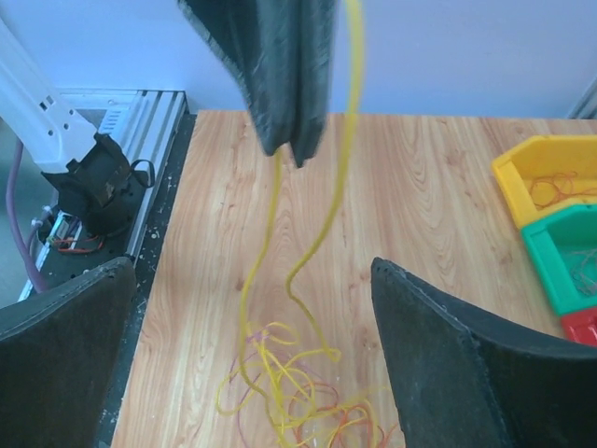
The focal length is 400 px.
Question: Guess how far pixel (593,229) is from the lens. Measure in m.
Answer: 0.529

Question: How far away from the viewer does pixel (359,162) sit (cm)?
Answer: 64.7

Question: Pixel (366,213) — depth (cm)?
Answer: 58.9

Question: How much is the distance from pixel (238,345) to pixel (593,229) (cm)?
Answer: 46.6

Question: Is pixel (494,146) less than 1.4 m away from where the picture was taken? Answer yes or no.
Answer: Yes

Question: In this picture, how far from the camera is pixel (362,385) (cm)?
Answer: 44.9

